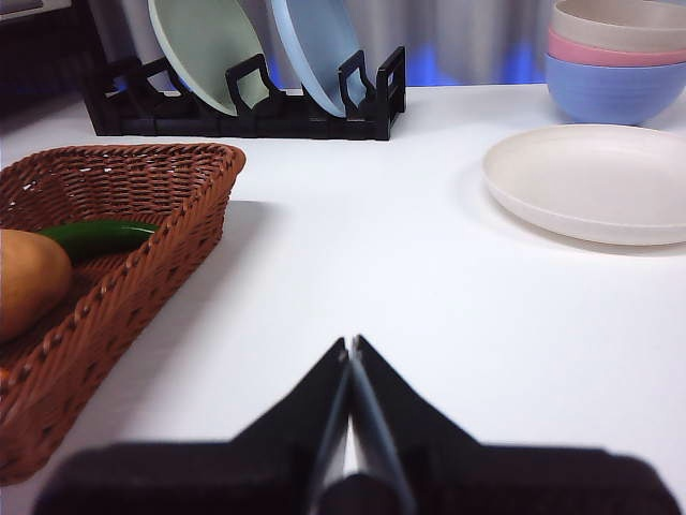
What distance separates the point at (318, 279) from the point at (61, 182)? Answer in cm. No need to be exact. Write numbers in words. twenty-four centimetres
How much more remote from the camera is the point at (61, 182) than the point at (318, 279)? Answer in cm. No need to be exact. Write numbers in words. seven centimetres
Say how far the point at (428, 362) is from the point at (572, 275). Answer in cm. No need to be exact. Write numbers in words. thirteen centimetres
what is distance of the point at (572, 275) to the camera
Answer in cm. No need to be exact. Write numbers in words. thirty-two centimetres
